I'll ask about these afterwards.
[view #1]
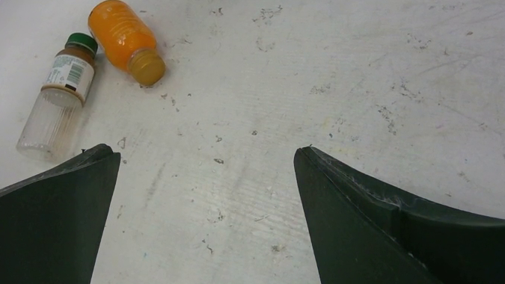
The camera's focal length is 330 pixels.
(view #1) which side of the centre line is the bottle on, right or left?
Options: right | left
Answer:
left
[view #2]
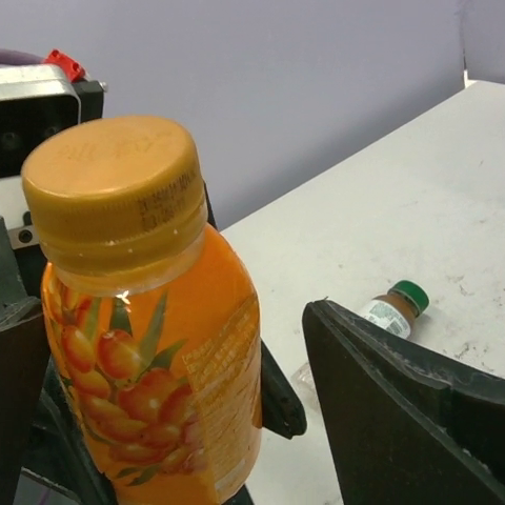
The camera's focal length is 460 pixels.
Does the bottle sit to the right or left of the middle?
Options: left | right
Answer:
left
